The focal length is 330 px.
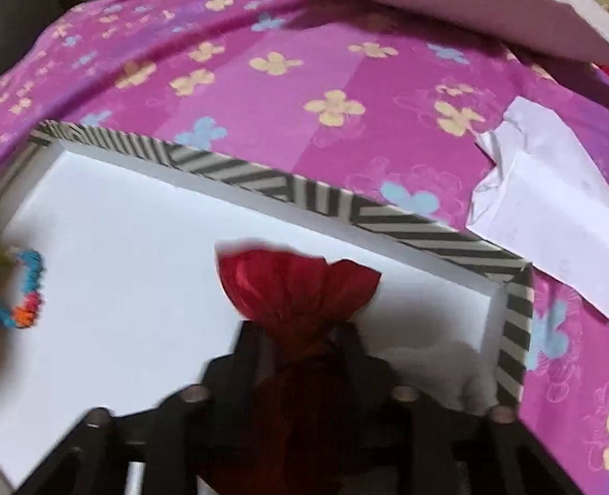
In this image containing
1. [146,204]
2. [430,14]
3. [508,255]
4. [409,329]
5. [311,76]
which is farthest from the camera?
[430,14]

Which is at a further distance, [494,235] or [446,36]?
[446,36]

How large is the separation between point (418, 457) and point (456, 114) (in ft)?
0.76

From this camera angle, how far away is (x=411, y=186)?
18.0cm

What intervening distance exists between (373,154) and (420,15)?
265 millimetres

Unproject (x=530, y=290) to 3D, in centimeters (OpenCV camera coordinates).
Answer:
(8.8, 1.7, 10.4)

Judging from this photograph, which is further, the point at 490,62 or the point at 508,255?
the point at 490,62

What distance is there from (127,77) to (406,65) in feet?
0.88

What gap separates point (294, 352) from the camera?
0.11m

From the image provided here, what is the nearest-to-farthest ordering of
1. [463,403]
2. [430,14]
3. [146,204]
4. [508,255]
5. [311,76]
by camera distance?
[463,403]
[508,255]
[146,204]
[311,76]
[430,14]

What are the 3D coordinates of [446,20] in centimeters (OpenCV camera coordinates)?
(16.0, -25.0, 27.3)

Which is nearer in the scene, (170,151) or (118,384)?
(118,384)

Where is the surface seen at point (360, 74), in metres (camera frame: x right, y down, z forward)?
(0.046, -0.141, 0.238)

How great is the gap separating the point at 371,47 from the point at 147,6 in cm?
43.8

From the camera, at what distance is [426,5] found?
246 millimetres

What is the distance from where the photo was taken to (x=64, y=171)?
0.660 feet

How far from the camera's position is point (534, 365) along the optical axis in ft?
0.41

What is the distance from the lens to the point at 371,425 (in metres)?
0.07

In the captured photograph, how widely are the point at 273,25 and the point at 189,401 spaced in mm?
360

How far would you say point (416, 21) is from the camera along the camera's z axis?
0.30 metres

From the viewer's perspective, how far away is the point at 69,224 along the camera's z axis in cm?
17.5

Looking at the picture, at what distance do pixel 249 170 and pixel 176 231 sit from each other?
5.6 centimetres

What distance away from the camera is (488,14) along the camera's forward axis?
21.9 centimetres
